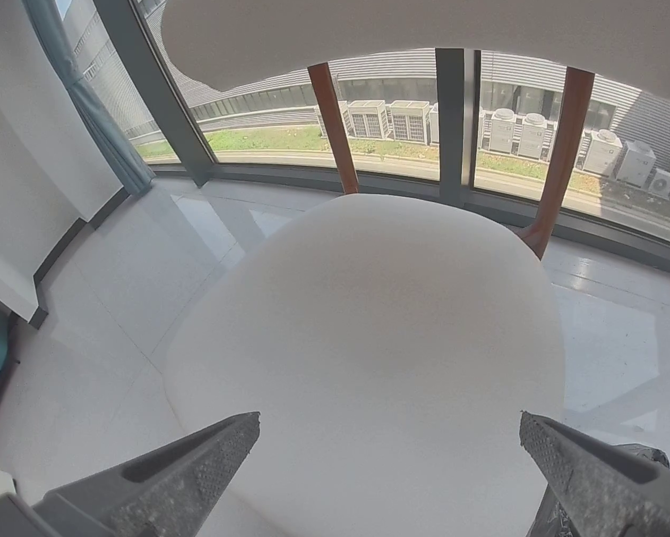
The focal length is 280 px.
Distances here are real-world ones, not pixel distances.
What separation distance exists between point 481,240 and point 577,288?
2.071 ft

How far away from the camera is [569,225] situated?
660mm

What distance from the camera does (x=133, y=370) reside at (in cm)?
91.4

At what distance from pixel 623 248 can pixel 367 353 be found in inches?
36.08

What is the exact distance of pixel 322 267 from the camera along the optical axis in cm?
31.9

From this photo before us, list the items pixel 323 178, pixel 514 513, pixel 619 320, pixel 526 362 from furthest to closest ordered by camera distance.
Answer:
pixel 323 178 > pixel 619 320 > pixel 526 362 > pixel 514 513

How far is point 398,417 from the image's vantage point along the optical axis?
19.6 centimetres

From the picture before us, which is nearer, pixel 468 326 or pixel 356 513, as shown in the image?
pixel 356 513

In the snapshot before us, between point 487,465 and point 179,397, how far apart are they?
30.5 centimetres

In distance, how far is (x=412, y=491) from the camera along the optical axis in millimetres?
159

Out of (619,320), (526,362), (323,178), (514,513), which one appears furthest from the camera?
(323,178)

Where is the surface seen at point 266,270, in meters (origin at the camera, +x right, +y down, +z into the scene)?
(-0.085, 0.003, 0.344)

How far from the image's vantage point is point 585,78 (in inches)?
6.18

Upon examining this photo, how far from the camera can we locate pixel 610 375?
439 millimetres

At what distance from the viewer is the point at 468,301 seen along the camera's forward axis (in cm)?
23.3

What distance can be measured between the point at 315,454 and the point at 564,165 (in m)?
0.39

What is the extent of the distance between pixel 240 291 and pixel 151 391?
0.82m

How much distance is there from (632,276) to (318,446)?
3.283 ft

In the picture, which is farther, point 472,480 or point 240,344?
point 240,344

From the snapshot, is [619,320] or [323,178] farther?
[323,178]

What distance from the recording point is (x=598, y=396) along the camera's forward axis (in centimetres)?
42.7

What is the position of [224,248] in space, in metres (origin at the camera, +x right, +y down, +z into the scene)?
(-0.482, -0.090, 1.180)

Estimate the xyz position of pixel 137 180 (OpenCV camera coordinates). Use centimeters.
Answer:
(-149.4, -65.9, 183.1)
